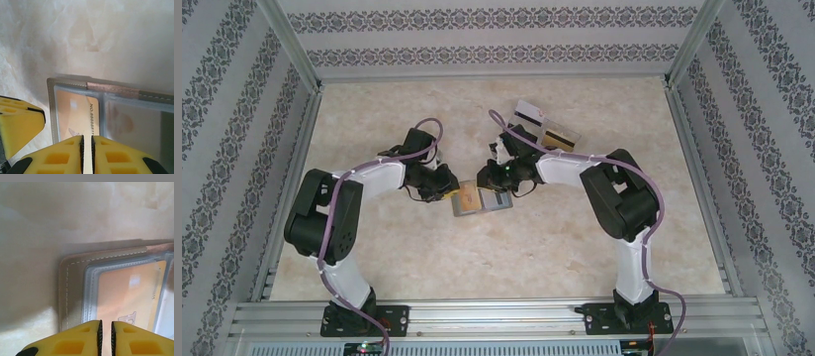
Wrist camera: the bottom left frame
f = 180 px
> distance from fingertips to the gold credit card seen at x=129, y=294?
35 millimeters.
